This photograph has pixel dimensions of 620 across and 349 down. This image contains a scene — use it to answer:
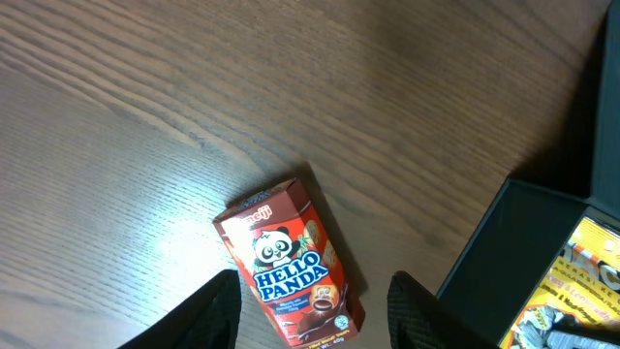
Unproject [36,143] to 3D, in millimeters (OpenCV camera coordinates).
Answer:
(-229, -26, 259)

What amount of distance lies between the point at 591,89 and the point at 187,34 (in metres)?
0.352

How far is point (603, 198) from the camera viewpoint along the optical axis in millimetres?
211

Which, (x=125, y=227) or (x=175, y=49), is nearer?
(x=175, y=49)

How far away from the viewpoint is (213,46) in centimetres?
25.2

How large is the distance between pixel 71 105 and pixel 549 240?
385mm

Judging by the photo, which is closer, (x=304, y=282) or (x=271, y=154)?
(x=304, y=282)

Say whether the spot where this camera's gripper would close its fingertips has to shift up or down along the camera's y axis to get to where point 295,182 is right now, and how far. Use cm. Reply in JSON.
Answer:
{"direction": "up", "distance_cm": 2.8}

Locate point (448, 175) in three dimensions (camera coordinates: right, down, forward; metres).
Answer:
(0.123, 0.000, 0.285)

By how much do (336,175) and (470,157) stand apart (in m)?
0.123

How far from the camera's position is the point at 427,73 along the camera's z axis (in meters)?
0.267

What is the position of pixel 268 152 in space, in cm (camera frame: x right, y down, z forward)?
(-3.7, -2.0, 27.1)

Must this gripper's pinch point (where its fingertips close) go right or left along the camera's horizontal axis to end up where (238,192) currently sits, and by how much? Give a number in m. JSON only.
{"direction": "left", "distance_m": 0.063}

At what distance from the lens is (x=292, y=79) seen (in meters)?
0.261

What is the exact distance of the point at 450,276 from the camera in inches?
11.88

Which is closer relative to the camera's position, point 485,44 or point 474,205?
point 485,44

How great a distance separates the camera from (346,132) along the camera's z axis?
0.272 m

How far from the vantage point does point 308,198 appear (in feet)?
0.847

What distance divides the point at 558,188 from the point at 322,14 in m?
0.269

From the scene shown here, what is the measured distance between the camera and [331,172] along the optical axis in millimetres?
278

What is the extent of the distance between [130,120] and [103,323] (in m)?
0.194

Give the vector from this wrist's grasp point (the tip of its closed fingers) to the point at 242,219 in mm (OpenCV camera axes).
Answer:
(-52, 0, 145)

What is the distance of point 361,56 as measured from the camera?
0.856ft

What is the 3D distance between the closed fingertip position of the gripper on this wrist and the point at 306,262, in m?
0.157

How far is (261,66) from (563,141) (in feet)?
0.918
